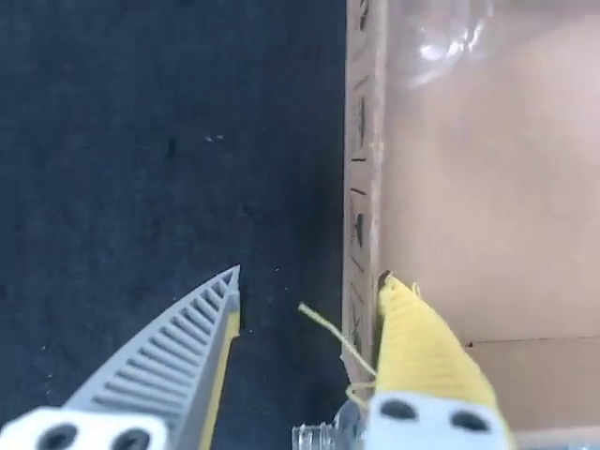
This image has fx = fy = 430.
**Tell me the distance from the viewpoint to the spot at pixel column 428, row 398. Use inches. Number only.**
3.3

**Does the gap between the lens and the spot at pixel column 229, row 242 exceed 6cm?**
yes

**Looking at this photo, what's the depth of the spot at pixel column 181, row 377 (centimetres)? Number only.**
8.9

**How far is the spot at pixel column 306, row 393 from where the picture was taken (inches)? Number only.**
6.4

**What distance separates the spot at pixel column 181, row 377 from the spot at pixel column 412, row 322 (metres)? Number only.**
0.058

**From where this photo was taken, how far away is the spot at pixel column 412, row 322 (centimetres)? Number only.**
10.9

